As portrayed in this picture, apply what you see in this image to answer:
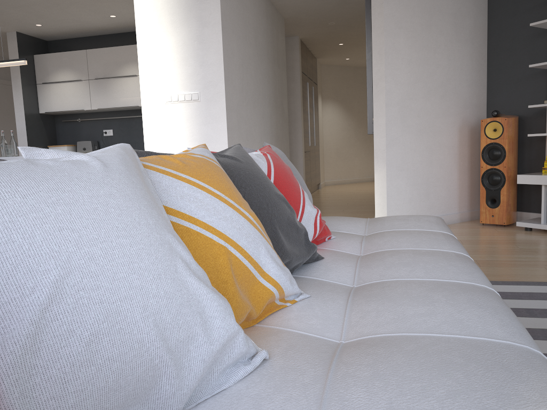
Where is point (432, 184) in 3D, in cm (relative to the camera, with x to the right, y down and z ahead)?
(152, -19, 454)

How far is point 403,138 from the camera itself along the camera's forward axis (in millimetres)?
4288

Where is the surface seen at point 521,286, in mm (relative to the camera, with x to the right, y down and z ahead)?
(1347, 446, 2578)

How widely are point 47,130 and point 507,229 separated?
604 cm

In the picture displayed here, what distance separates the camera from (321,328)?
106 centimetres

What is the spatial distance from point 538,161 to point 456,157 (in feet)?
2.37

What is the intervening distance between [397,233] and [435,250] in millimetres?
304

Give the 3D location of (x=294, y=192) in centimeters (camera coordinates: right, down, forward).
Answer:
(8, -5, 176)

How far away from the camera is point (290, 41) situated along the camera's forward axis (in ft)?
23.6

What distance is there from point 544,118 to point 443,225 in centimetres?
284

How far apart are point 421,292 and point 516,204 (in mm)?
3826

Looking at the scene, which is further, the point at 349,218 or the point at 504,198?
the point at 504,198

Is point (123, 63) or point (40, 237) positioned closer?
point (40, 237)

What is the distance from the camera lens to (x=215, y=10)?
3770mm

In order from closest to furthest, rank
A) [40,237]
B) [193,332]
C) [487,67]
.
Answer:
[40,237], [193,332], [487,67]

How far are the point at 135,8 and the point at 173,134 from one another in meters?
1.08

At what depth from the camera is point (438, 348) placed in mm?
880

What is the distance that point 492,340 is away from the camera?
0.94m

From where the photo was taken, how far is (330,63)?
381 inches

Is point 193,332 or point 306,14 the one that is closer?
point 193,332

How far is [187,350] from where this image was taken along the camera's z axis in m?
0.69

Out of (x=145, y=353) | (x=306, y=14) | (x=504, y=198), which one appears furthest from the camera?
(x=306, y=14)

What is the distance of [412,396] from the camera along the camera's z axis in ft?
2.32
